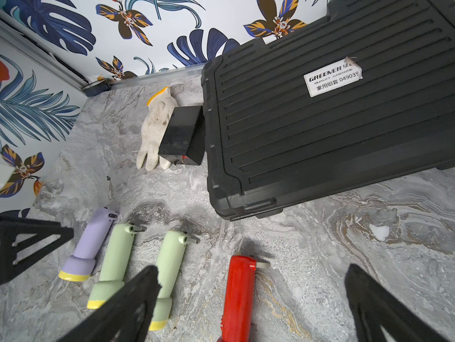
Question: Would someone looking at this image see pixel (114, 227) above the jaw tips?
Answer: yes

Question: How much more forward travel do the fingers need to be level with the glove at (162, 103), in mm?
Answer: 395 mm

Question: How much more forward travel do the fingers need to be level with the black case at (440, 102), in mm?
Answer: 143 mm

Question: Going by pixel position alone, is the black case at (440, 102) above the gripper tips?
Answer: yes

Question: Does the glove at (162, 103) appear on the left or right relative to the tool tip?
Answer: left

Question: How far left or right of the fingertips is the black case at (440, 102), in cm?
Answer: 19.3 cm right

